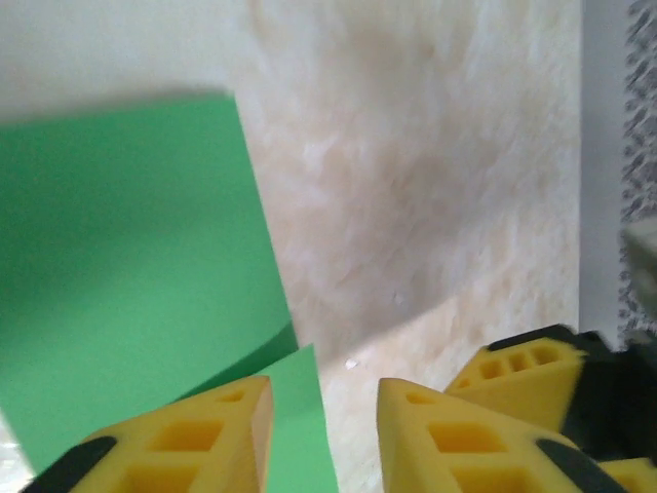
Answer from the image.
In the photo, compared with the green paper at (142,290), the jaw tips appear lower.
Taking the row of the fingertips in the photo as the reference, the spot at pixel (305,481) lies below it.
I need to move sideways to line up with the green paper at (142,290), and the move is 60 millimetres to the left.
